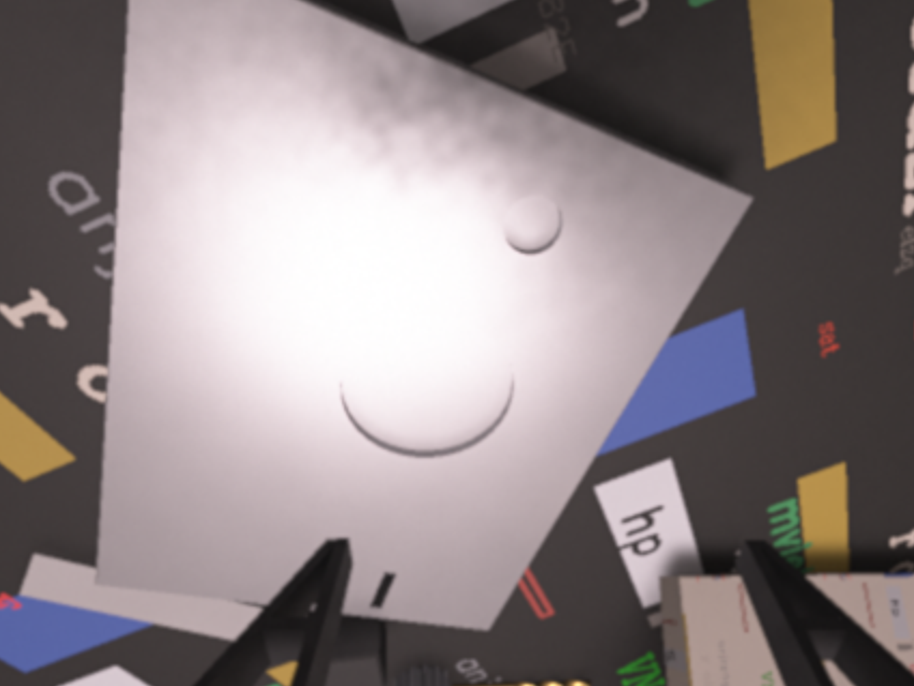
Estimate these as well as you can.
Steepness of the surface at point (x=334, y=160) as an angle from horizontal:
0°
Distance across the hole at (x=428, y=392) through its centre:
2 inches
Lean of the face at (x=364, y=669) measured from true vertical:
89°
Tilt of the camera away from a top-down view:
30°
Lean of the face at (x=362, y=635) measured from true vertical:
0°
